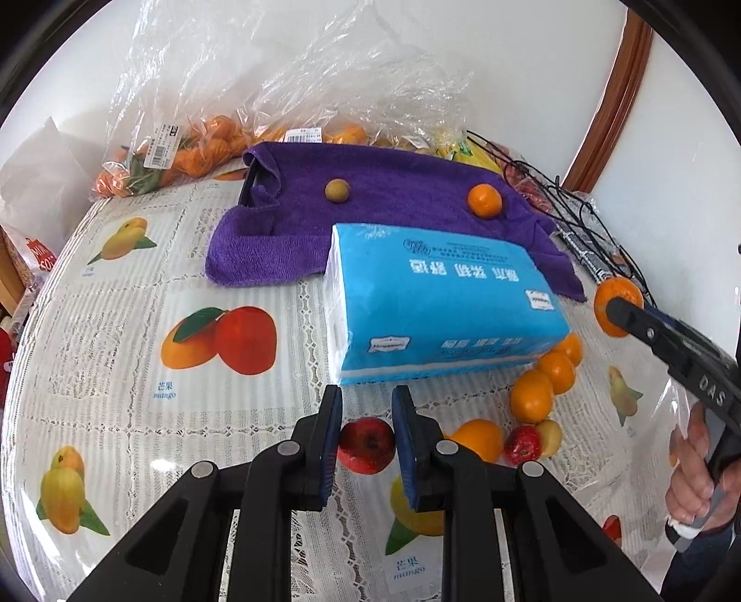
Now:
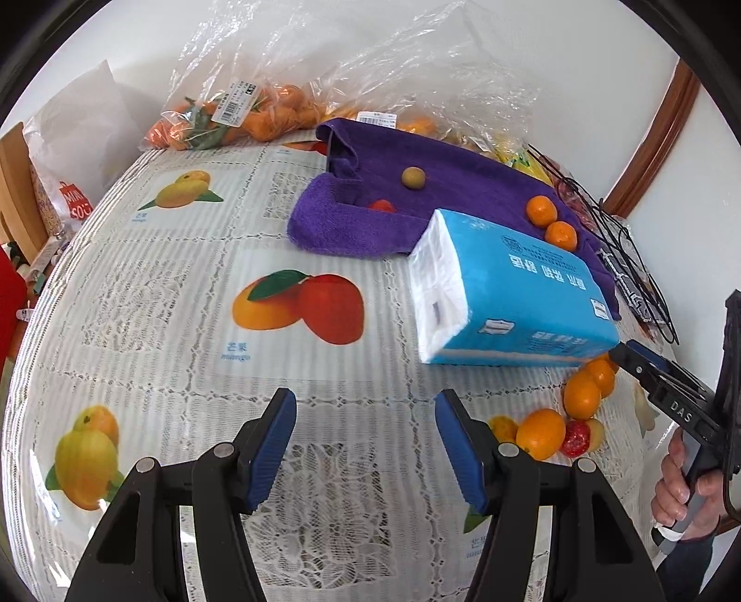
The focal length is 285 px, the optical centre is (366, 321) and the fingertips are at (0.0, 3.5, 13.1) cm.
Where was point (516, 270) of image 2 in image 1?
[417, 276]
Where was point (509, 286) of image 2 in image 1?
[404, 297]
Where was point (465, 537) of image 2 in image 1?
[388, 559]
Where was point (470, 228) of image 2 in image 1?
[364, 240]
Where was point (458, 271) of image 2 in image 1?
[342, 290]
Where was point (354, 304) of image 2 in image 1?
[266, 333]
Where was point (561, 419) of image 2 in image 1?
[499, 428]
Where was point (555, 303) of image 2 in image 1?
[470, 305]
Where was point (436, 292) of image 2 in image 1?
[334, 313]
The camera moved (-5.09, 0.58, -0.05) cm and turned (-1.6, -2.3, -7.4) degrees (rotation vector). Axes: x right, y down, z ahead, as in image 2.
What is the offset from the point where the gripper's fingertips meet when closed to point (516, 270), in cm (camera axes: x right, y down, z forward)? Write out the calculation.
Same point in image 1: (417, 276)
Lens distortion: too large to triangulate
Estimated depth ≈ 14.6 cm
Right of the camera ≈ 8.6 cm
Down from the camera ≈ -3.0 cm
Offset = (right, down, depth) − fingertips = (8.6, -3.0, 14.6) − (0.0, 3.5, 13.1) = (8.6, -6.5, 1.5) cm
Between the fingers? no
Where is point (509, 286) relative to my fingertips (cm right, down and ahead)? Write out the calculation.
Same point in image 1: (404, 297)
Lens distortion: too large to triangulate
Estimated depth ≈ 13.8 cm
Right of the camera ≈ 7.6 cm
Down from the camera ≈ -1.9 cm
Offset = (right, down, depth) − fingertips = (7.6, -1.9, 13.8) − (0.0, 3.5, 13.1) = (7.6, -5.4, 0.7) cm
Between the fingers? no
